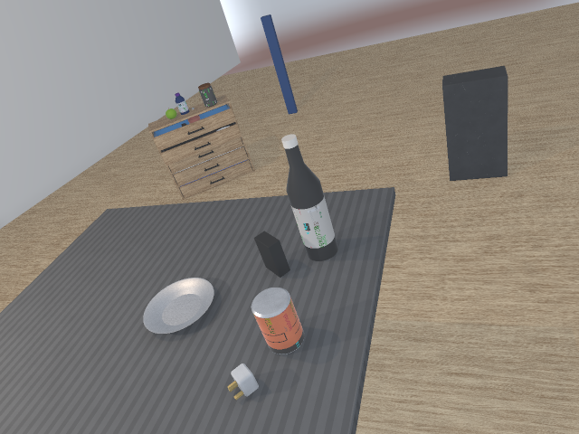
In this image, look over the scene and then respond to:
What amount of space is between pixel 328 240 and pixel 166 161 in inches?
77.12

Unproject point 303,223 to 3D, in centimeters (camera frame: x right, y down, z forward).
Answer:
(3.1, 1.5, 93.8)

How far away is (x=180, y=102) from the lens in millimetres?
2735

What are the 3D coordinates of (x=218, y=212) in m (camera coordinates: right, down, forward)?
(-0.218, -0.015, 1.313)

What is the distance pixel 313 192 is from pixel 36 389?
2.365 feet

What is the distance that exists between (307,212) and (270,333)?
0.897 ft

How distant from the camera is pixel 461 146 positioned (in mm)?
2151

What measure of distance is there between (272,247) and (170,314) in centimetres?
28.6

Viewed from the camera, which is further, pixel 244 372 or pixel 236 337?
pixel 236 337

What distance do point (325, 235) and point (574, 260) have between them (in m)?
1.227

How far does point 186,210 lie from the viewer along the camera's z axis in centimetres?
138.0

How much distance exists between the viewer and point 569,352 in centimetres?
135.2

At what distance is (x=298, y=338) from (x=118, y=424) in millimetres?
360

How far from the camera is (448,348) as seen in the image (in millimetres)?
1479

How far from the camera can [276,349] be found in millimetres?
794

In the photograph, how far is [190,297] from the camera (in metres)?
1.007

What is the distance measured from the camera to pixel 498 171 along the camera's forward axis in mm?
2175

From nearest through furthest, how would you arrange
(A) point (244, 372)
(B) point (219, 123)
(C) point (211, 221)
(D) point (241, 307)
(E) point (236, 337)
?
(A) point (244, 372), (E) point (236, 337), (D) point (241, 307), (C) point (211, 221), (B) point (219, 123)

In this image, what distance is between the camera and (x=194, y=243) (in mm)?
1204

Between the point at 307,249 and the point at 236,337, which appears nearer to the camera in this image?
the point at 236,337

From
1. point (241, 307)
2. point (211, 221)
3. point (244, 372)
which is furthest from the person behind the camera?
point (211, 221)

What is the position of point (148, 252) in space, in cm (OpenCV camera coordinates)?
(-40.6, 10.3, 123.1)
